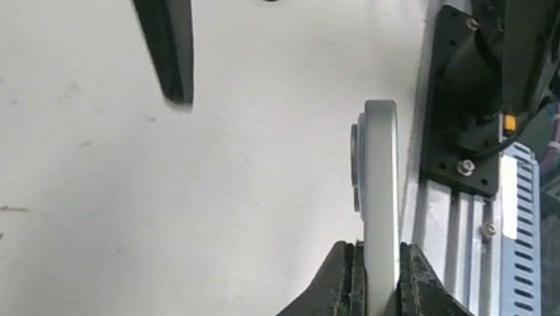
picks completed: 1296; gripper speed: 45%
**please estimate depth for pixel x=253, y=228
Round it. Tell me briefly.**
Looks like 38 cm.

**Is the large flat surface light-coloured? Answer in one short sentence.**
Yes, the large flat surface is light-coloured.

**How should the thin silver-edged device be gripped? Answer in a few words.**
Gently, by its edges.

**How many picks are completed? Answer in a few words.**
1296 picks

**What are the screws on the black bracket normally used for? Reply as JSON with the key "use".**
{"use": "fastening parts together"}

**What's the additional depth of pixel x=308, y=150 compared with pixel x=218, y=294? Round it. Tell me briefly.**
Looks like 7 cm.

